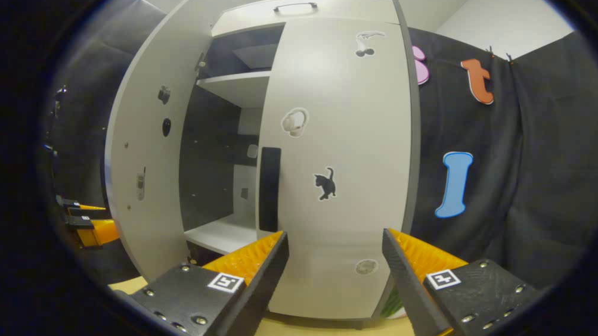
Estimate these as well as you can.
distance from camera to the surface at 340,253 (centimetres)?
29.5cm
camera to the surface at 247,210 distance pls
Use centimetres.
66.3cm
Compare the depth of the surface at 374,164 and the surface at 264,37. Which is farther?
the surface at 264,37
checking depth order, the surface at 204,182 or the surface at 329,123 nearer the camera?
the surface at 329,123
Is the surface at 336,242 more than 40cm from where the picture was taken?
no
